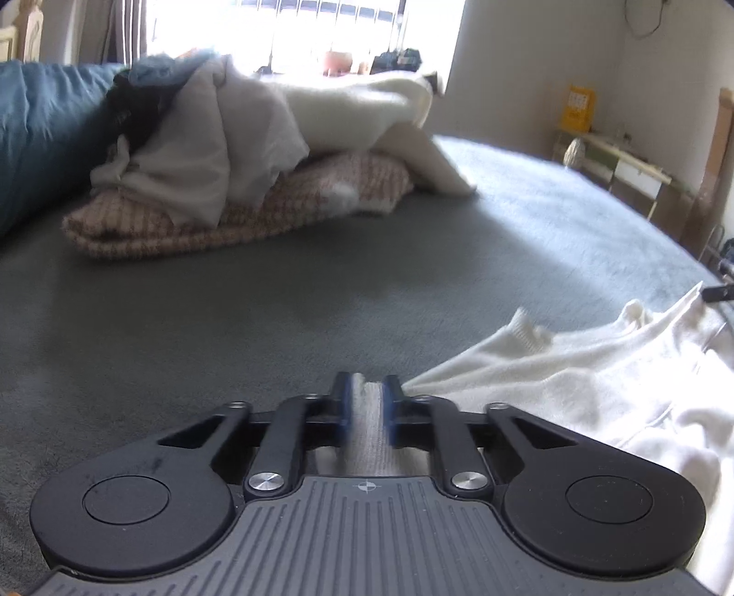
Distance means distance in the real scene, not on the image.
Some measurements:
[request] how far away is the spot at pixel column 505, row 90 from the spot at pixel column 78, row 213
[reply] 184cm
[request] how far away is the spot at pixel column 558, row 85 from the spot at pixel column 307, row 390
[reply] 205cm
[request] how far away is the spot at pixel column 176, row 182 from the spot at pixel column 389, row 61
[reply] 168cm
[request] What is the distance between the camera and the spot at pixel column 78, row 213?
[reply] 20cm
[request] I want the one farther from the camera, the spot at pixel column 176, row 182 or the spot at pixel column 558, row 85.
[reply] The spot at pixel column 558, row 85
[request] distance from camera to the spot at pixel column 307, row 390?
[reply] 17cm
